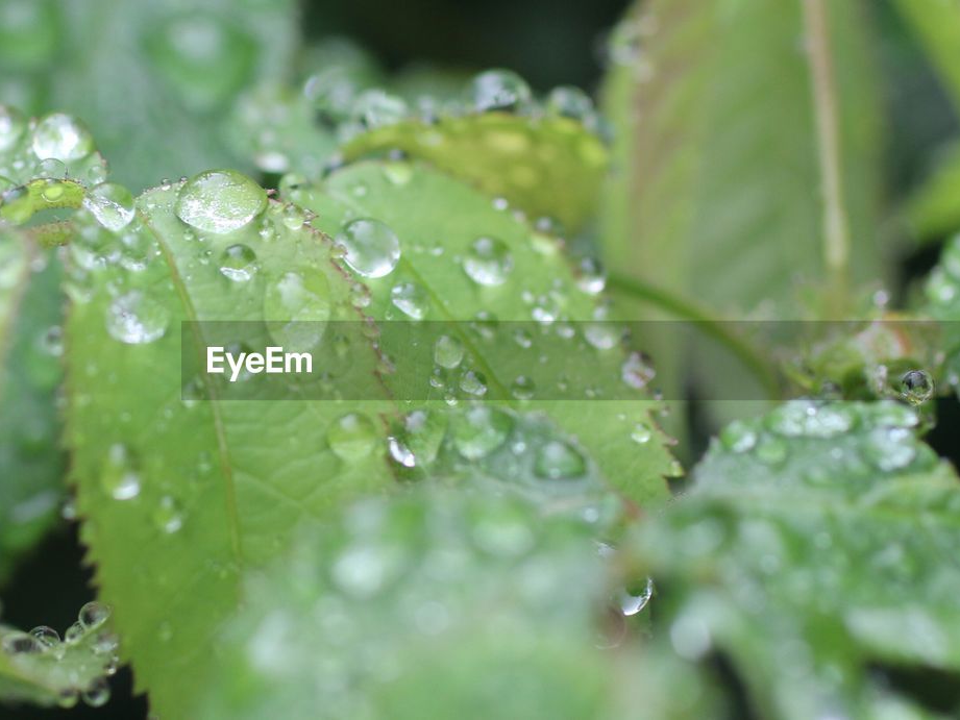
the small water bead at pixel (220, 201) depth value	9.1 cm
estimated depth of the central leaf midrib at pixel (210, 394)	8.7 cm
viewer distance to the plant stem at pixel (702, 324)	12.3 cm
Euclidean distance pixel (507, 296) to the central leaf midrib at pixel (210, 394)	2.1 cm
depth reading for pixel (507, 296)	9.9 cm
camera range to pixel (197, 74)	15.5 cm
depth to pixel (372, 182)	10.2 cm
pixel (134, 522) camera range	8.7 cm
